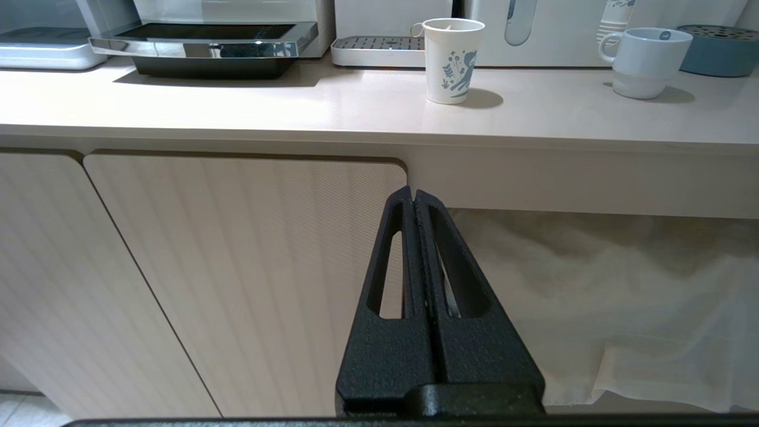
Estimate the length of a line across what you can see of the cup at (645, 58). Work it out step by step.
Physical size ≈ 9.7 cm
Edges: (645, 28), (645, 98)
Size in pixels = 98 − 28 = 70 px
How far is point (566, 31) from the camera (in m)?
0.588
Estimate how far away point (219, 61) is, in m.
0.559
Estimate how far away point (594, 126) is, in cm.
45.1
